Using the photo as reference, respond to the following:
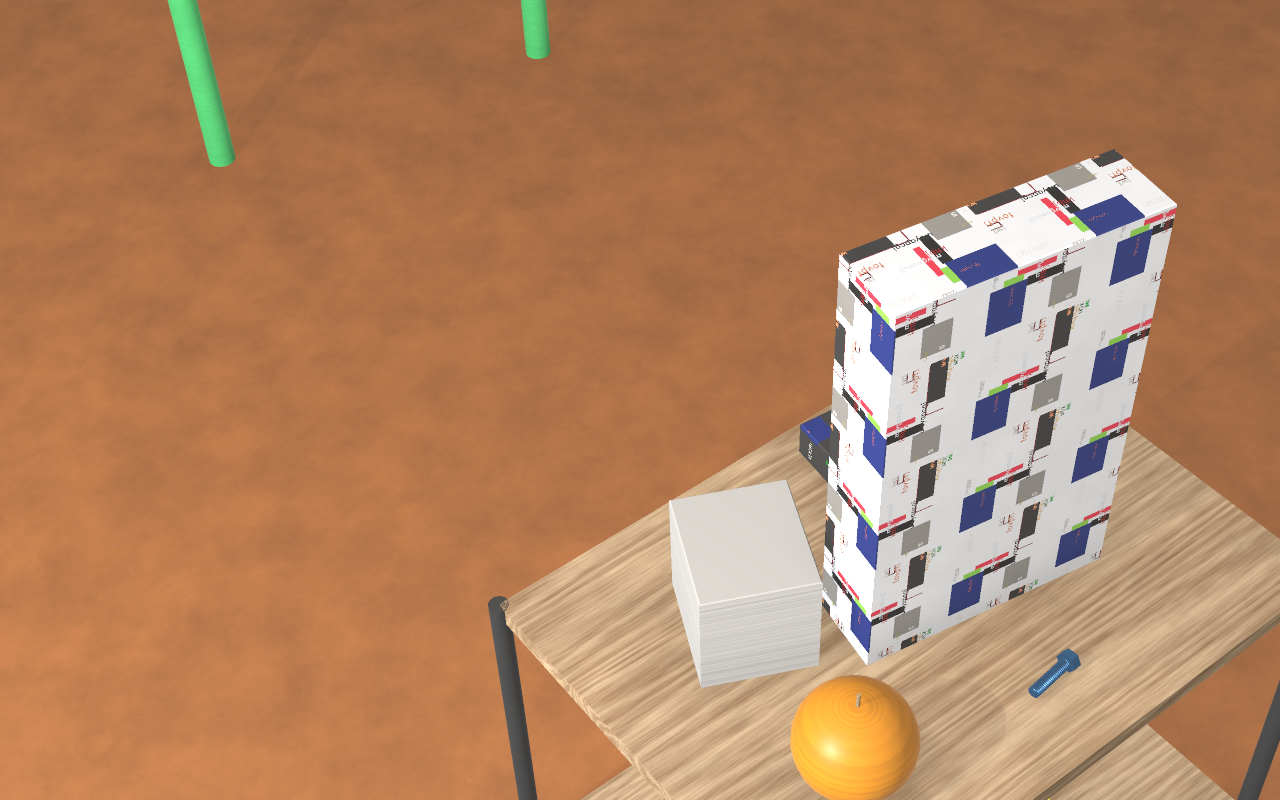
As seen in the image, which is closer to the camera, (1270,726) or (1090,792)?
(1270,726)

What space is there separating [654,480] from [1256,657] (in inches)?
20.82

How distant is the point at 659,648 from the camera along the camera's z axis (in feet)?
3.843

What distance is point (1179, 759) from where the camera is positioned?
1422 millimetres

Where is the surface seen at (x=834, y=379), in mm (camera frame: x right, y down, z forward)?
(109, -11, 1041)

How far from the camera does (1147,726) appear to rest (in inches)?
56.82

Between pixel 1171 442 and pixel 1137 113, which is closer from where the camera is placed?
pixel 1171 442

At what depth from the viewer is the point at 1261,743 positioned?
52.07 inches

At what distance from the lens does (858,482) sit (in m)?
1.062

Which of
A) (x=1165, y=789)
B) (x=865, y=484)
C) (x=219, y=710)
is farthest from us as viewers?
(x=219, y=710)

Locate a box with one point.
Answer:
(745, 583)

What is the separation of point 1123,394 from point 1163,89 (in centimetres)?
103.7

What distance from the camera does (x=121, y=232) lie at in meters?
1.928

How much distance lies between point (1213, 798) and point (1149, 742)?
0.064 m

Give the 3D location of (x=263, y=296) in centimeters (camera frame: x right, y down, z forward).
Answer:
(-37.5, -10.3, 185.1)

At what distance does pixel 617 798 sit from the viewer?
1417mm

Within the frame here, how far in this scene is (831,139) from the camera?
199.0 cm

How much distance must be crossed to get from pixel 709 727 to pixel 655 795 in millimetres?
308
